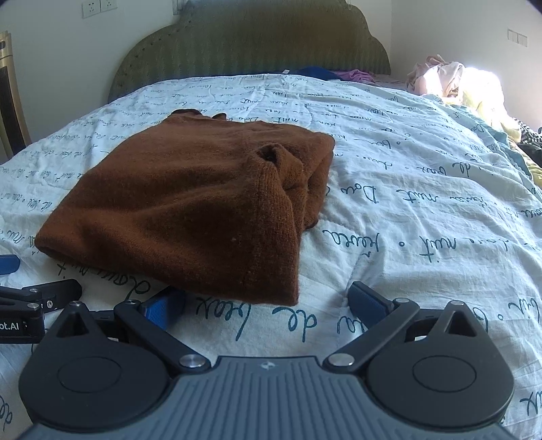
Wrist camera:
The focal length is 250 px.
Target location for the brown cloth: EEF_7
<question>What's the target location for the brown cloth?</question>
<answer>EEF_7</answer>
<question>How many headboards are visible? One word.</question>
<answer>One</answer>
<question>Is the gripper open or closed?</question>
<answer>It's open.</answer>
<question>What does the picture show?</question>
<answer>A gripper faces a folded brown cloth lying on a bed with a white patterned sheet, with a padded headboard and some crumpled fabrics behind.</answer>
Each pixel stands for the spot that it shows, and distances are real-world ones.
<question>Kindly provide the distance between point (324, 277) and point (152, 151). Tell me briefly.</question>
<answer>Best guess: 186 millimeters.</answer>
